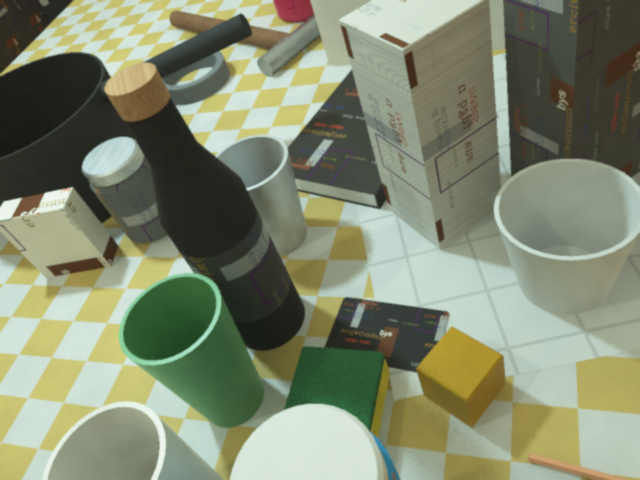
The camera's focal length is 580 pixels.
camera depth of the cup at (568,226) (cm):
42.8
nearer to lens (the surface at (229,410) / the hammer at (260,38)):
surface at (229,410)
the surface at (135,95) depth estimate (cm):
30.3
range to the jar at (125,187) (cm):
52.5
